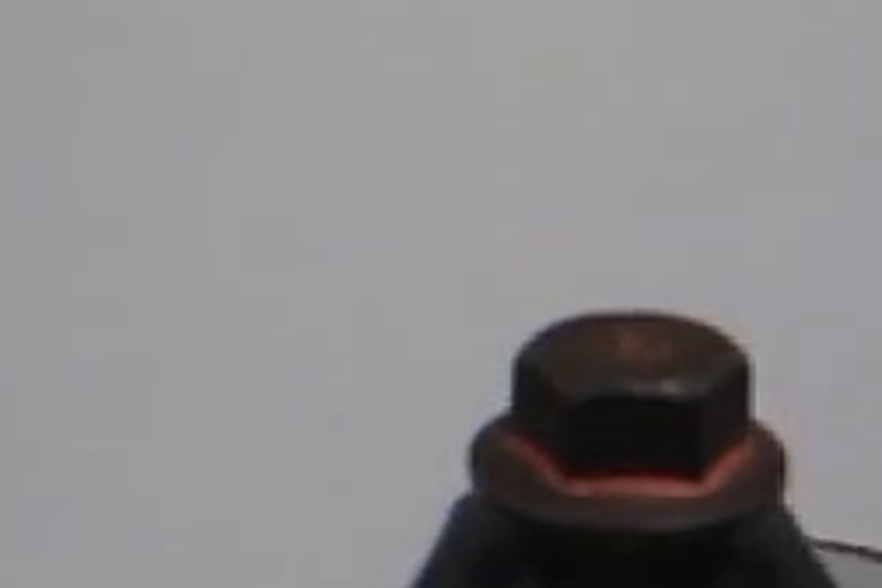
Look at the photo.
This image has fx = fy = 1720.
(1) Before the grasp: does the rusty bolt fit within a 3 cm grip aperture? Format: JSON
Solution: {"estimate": true}
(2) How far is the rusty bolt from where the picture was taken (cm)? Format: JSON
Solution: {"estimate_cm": 10.5}
